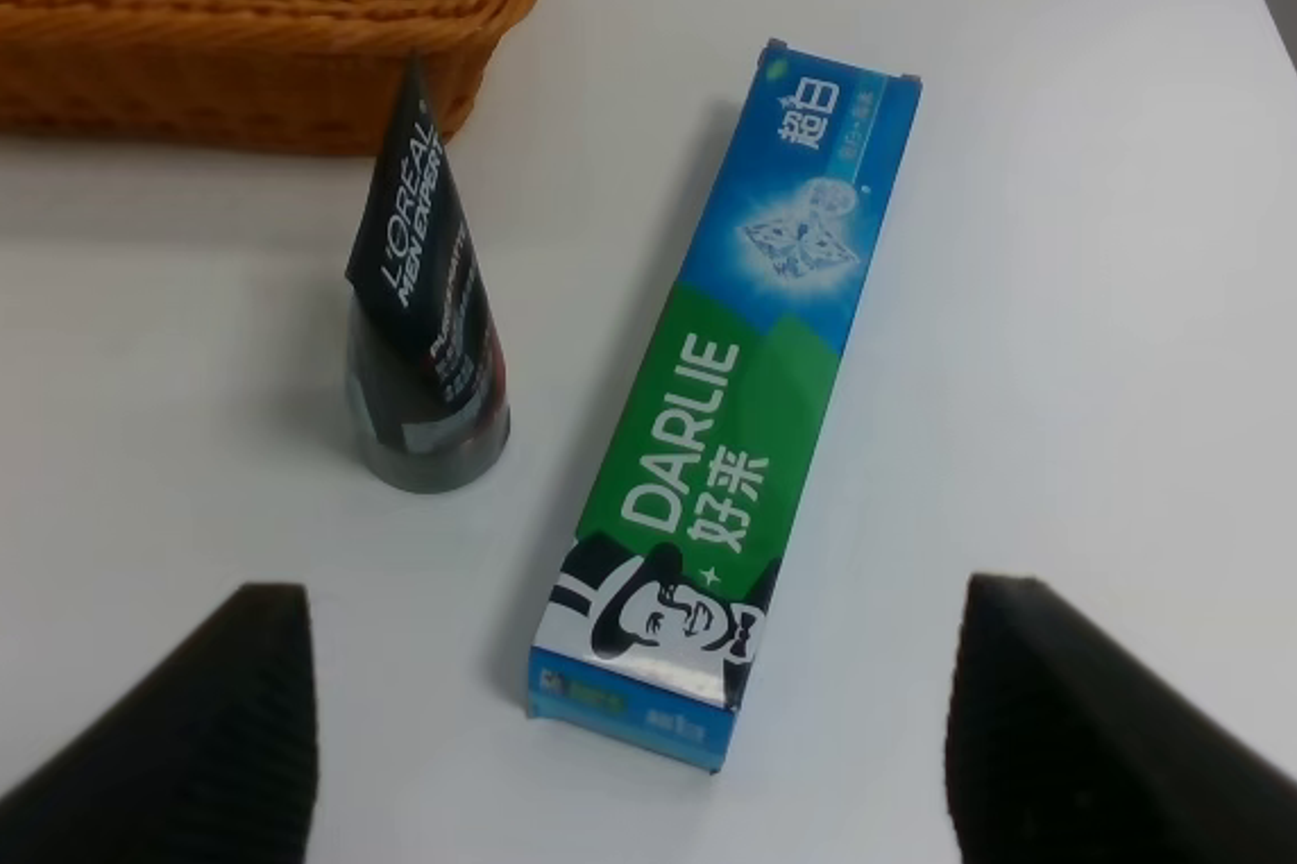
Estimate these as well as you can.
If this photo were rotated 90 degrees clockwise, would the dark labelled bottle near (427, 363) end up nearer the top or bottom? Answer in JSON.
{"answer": "top"}
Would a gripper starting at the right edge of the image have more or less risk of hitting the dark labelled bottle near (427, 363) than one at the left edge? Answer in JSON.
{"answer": "less"}
